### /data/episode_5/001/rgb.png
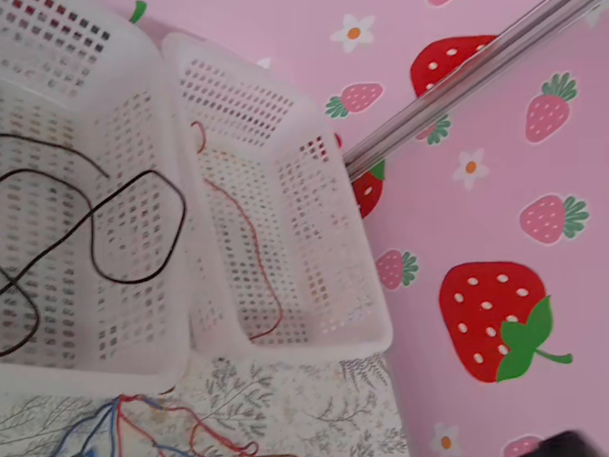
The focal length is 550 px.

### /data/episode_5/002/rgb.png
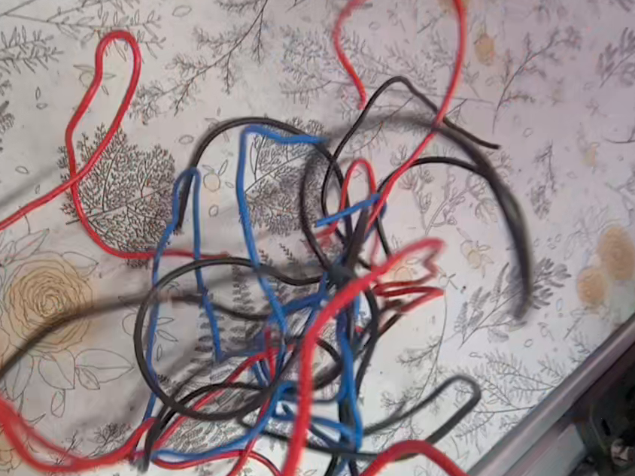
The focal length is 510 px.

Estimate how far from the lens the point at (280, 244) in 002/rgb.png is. 26.7cm.
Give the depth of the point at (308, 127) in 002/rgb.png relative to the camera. 29.7cm.
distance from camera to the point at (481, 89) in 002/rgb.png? 38.5cm.
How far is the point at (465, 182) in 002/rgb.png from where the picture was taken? 35.7cm.
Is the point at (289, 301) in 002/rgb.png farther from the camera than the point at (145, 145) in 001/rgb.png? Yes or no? No.
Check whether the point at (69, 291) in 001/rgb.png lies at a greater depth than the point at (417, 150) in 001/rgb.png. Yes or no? No.
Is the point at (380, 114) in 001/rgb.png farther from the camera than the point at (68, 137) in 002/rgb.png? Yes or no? Yes.
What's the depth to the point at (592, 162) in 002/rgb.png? 43.4cm.
